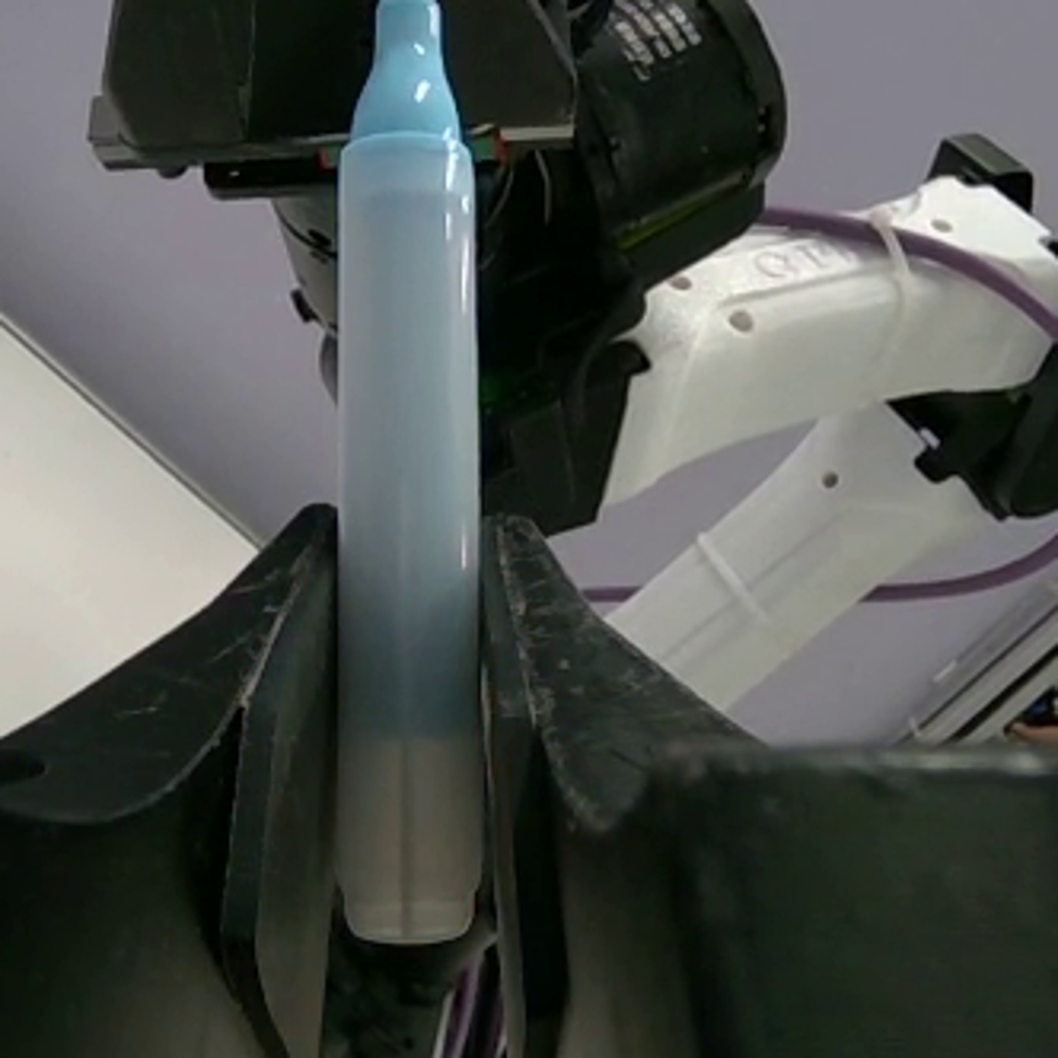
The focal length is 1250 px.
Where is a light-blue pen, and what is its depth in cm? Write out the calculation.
Pixel: (425, 444)
Opposite edges: (342, 454), (476, 454)
Span in pixels = 476 - 342 = 134 px
Actual span ~ 1.3 cm
Distance from the camera = focal length * actual span / span in pixels = 1250 * 1.3 / 134 = 12.1 cm
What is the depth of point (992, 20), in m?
0.698
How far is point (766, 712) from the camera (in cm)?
83.1
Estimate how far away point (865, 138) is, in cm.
72.2
